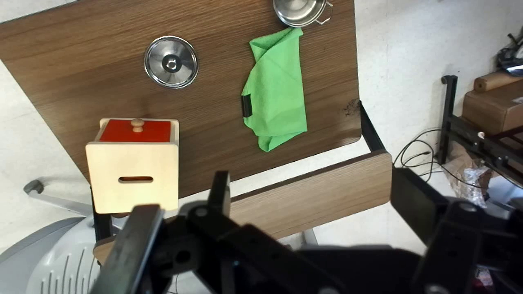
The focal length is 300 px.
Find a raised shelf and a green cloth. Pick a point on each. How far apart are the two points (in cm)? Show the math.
Raised shelf: pixel (310, 195), depth ~ 61.1 cm
Green cloth: pixel (279, 90), depth ~ 61.0 cm
Offset across the image ~ 22.4 cm
Depth offset = 61.1 - 61.0 = 0.1 cm
Straight-line distance = sqrt(offset across the image**2 + depth offset**2) = sqrt(22.4**2 + 0.1**2) = 22.4 cm
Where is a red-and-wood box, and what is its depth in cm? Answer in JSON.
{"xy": [133, 171], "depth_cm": 53.3}
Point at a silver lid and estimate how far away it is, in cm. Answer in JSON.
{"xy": [171, 63], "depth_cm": 56.5}
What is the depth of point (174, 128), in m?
0.594
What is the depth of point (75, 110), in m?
0.578
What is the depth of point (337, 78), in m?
0.635
